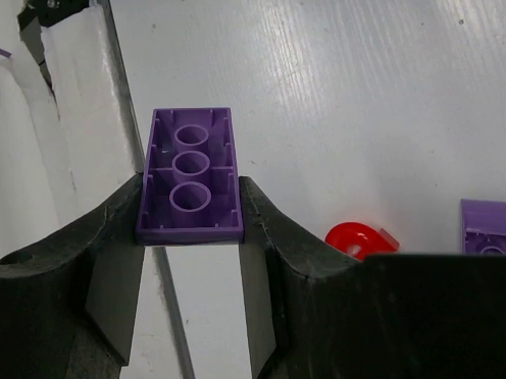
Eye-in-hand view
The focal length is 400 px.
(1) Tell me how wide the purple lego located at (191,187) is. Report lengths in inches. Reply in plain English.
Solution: Approximately 1.2 inches.
